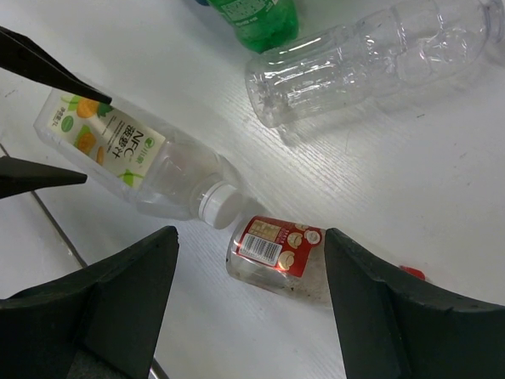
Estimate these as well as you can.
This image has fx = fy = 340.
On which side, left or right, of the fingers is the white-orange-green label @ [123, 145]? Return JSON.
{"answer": "left"}

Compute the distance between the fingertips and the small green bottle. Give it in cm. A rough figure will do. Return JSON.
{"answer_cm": 21}

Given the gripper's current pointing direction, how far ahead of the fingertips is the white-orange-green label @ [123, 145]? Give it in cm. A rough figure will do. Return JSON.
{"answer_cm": 13}

